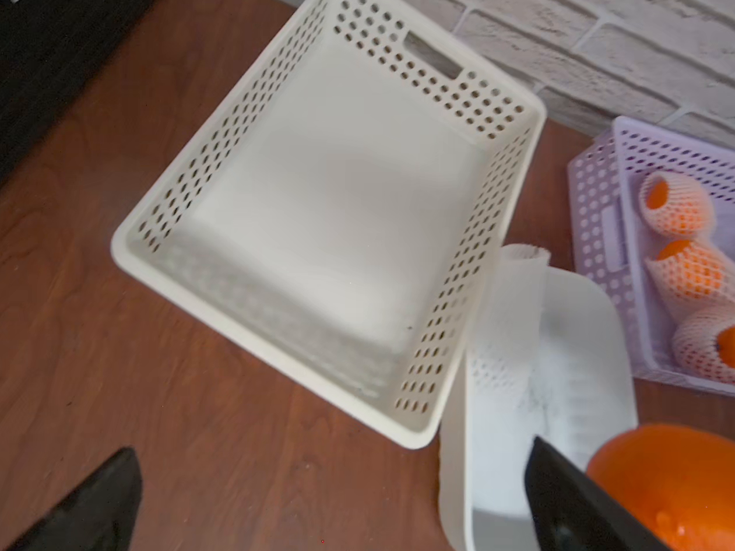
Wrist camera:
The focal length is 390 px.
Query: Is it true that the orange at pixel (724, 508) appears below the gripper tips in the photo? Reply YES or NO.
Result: YES.
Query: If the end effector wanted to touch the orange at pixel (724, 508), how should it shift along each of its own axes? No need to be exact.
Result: 0.14 m to the right, 0.06 m down, 0.02 m forward.
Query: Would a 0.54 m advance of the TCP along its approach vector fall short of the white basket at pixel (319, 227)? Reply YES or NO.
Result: NO.
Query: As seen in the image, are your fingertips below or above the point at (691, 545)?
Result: Above.
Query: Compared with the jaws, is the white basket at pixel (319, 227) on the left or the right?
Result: Left.
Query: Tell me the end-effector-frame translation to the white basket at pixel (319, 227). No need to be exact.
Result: 0.02 m to the left, 0.08 m down, 0.29 m forward.
